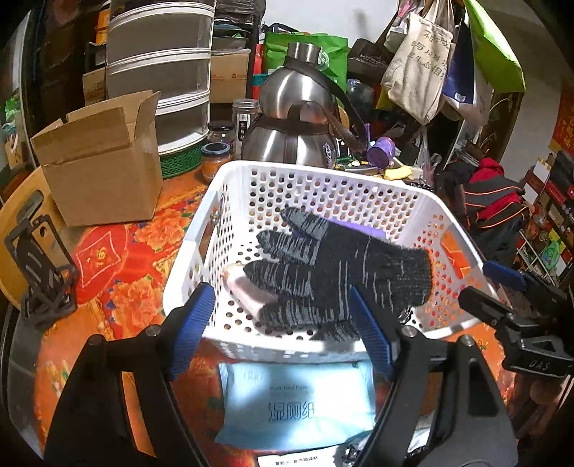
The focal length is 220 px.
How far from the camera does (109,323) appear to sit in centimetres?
20.8

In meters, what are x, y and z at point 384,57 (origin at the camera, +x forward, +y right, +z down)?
(0.848, 0.575, -0.944)

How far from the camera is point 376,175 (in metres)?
0.51

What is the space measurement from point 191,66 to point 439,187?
96.3 centimetres

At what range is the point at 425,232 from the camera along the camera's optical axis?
0.28m

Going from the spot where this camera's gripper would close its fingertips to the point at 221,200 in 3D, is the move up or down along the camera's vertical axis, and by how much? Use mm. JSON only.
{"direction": "up", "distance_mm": 64}

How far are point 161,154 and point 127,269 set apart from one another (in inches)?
10.05

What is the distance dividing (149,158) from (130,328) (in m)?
0.27

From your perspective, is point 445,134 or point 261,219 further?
point 445,134

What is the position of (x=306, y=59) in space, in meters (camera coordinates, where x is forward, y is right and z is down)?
(0.247, 0.037, -0.240)

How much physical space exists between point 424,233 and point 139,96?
1.706 feet

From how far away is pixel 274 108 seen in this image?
0.929 feet

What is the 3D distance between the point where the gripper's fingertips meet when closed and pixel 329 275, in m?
0.08

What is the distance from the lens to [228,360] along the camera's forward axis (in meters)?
0.20

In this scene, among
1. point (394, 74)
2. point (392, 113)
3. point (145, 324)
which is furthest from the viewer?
point (392, 113)

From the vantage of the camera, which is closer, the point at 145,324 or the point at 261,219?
the point at 145,324

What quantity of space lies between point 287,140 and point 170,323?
294mm

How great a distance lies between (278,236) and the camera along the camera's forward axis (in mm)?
234

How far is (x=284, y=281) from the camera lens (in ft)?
0.66

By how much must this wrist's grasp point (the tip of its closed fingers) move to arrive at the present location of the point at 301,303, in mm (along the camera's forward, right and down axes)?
(62, 19, 33)

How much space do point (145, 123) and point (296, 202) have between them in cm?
27.2

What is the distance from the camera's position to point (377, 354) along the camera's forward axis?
0.230 feet

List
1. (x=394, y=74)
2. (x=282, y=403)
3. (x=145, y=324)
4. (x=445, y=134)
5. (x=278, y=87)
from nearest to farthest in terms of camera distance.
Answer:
(x=282, y=403), (x=145, y=324), (x=278, y=87), (x=394, y=74), (x=445, y=134)

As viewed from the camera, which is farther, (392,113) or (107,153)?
(392,113)

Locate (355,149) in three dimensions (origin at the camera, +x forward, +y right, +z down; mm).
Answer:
(308, 113, -119)

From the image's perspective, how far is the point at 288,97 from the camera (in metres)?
0.27

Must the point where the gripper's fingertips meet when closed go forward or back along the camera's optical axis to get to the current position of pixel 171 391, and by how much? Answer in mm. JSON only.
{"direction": "back", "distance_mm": 83}
